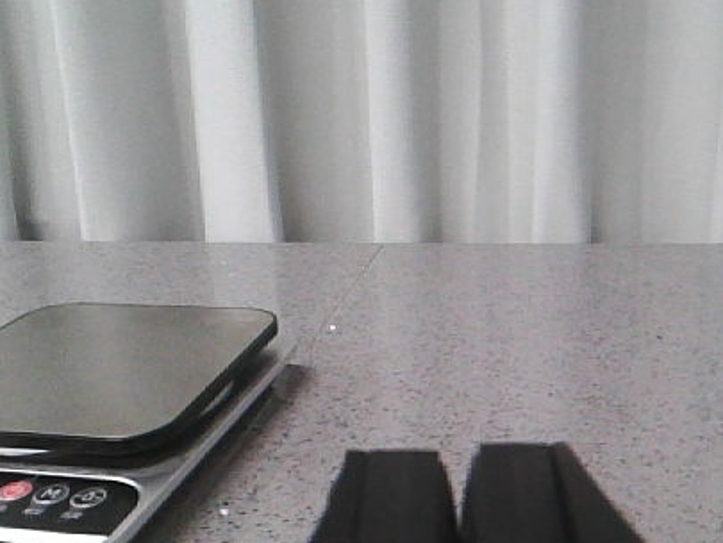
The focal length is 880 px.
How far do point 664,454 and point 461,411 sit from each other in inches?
3.88

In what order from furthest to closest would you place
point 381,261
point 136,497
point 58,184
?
point 58,184 → point 381,261 → point 136,497

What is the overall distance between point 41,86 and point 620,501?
25.25 inches

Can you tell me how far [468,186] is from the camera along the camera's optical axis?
0.74m

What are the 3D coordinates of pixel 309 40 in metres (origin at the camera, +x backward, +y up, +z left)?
(-0.743, 0.193, 0.043)

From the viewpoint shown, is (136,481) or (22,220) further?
(22,220)

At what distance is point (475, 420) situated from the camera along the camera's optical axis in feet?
1.36

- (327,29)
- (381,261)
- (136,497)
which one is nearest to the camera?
(136,497)

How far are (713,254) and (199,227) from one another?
0.45 meters

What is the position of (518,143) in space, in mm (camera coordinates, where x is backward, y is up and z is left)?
(-721, 106, -130)

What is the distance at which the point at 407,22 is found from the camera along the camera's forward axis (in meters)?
0.70

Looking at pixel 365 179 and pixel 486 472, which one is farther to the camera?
pixel 365 179

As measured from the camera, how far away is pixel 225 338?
0.43m

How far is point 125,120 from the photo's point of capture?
2.559 ft

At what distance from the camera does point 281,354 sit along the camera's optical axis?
1.475 ft

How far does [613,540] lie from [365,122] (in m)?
0.68

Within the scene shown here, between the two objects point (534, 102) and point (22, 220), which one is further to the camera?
point (22, 220)

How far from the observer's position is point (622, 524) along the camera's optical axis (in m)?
0.09

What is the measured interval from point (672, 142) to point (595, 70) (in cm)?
8.8

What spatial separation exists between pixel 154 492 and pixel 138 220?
1.674 feet

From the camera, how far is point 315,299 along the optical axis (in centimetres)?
60.5

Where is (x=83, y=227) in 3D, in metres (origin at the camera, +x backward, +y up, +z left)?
(-0.800, 0.038, 0.243)

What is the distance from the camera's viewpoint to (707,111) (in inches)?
26.91
